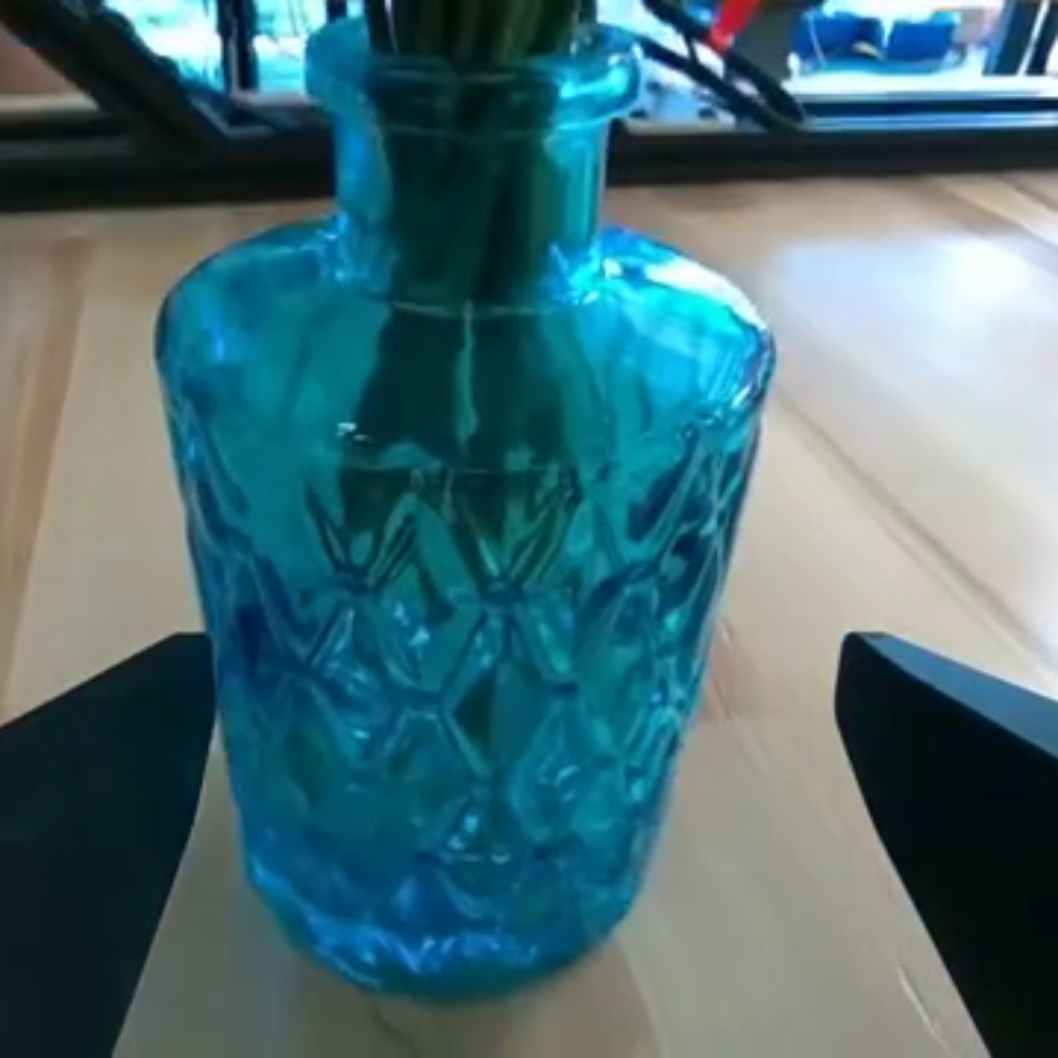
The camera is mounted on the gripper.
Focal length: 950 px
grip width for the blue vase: 5.8 cm.
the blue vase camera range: 8.3 cm.
